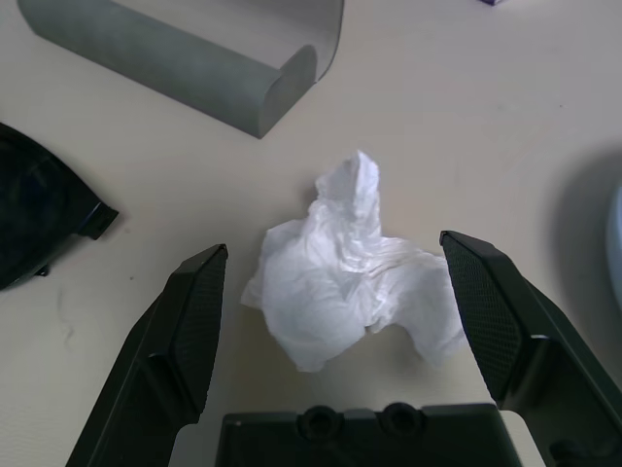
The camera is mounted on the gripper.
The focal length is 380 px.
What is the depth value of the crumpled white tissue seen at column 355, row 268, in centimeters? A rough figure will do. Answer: 13 centimeters
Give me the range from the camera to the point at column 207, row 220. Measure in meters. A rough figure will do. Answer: 0.16 meters
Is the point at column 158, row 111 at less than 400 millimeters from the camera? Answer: yep
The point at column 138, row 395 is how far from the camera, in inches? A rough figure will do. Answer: 3 inches
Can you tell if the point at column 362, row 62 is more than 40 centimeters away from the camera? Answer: nope
